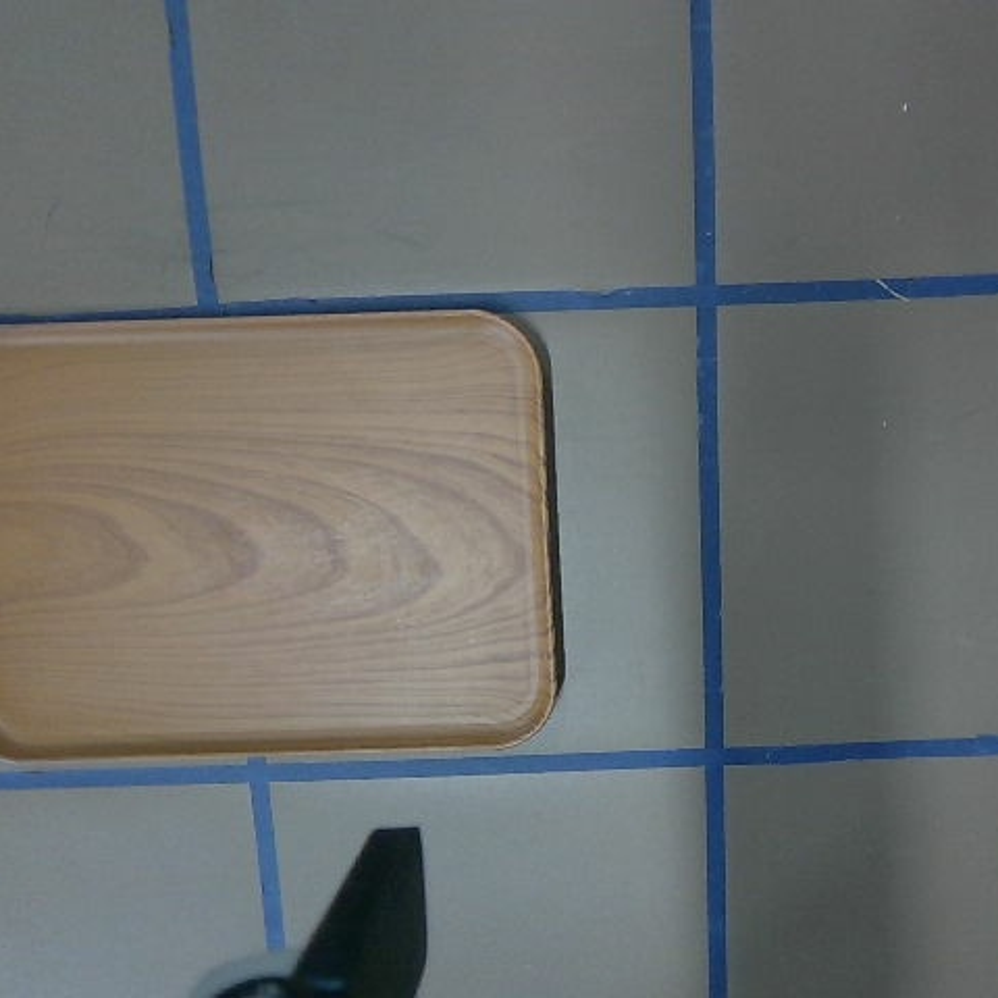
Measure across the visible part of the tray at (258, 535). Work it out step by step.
Physical span ~ 22.4 cm
Edges: (249, 318), (262, 750)
Span in the image = sqrt((262 - 249)**2 + (750 - 318)**2) = 432 px
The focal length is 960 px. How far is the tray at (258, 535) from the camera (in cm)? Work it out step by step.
Depth = focal length * physical span / span in the image = 960 * 22.4 / 432 = 49.8 cm
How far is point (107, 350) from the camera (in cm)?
47.2
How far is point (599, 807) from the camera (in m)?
0.518
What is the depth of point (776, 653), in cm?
50.3
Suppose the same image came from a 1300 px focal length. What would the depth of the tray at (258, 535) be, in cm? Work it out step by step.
Depth = focal length * physical span / span in the image = 1300 * 22.4 / 432 = 67.4 cm
